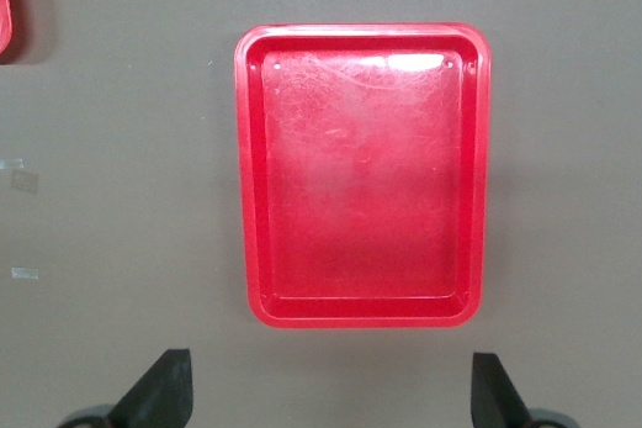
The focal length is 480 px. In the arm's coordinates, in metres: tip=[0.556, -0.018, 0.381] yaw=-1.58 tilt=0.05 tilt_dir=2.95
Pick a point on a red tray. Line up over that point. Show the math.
Red tray: at (362, 119)
Where the gripper would land: (358, 186)
Offset right in the picture ≈ 0.006 m
Offset up in the picture ≈ 0.075 m
Picture right, in the arm's axes = (cos(yaw), sin(yaw)) = (cos(-1.58), sin(-1.58)) = (-0.009, -1.000)
Picture up, in the arm's axes = (-sin(yaw), cos(yaw)) = (1.000, -0.009)
Move = offset right × picture right + offset up × picture up = 0.006 × (-0.009, -1.000) + 0.075 × (1.000, -0.009) = (0.075, -0.007) m
New position = tip + move = (0.556, -0.018) + (0.075, -0.007) = (0.631, -0.025) m
Length of the move = √(0.075² + (-0.007)²) = 0.075 m
Lined up already (within 0.02 m)? 0.075 ≥ 0.02, so no
